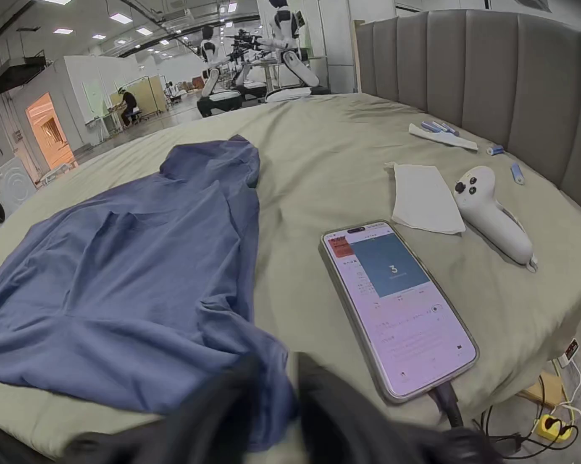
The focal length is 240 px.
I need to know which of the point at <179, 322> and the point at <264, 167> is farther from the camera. point at <264, 167>
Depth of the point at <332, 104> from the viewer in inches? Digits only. 30.1
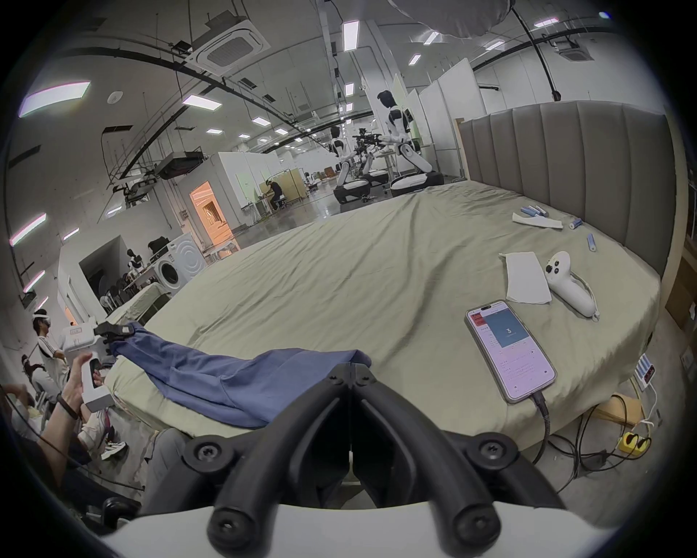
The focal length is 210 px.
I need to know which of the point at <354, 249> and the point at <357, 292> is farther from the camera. point at <354, 249>
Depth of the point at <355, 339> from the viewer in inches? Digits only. 12.2
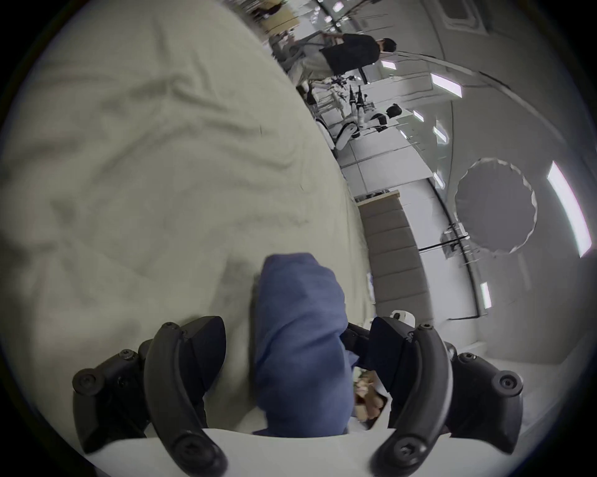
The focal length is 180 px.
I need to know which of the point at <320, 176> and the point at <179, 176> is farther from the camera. point at <320, 176>
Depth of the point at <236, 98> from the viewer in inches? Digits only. 7.7
